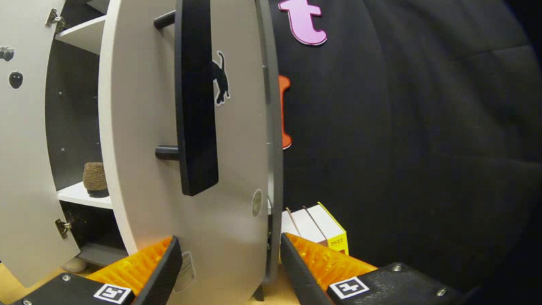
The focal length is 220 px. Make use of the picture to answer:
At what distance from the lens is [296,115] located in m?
0.81

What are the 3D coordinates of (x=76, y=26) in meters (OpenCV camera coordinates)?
(-0.479, -0.368, 0.283)

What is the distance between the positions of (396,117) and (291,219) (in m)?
0.68

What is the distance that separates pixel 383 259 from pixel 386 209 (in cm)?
36.0

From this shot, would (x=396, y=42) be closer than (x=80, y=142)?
No

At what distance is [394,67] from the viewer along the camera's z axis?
788mm

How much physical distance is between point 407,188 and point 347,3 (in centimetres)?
100.4

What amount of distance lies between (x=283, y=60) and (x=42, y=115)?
2.712ft

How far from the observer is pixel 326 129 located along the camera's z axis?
81.7 cm

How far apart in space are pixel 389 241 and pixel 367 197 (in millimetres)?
352

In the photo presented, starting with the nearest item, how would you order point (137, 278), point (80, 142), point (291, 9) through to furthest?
point (137, 278)
point (80, 142)
point (291, 9)

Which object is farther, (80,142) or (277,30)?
(277,30)

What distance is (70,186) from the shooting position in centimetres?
40.2

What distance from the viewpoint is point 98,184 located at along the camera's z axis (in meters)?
0.36

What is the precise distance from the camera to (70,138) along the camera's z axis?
1.325 ft

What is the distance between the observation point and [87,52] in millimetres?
426

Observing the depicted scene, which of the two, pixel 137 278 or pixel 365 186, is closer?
pixel 137 278

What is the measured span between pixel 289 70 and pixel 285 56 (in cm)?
6.8

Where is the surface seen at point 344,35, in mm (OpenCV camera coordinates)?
(345, -547, 765)

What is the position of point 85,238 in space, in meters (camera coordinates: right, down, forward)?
(-0.531, 0.320, 0.421)

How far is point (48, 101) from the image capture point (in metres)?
0.30

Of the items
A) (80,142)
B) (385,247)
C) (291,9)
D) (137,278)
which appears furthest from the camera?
(385,247)

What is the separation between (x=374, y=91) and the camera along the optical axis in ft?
2.63
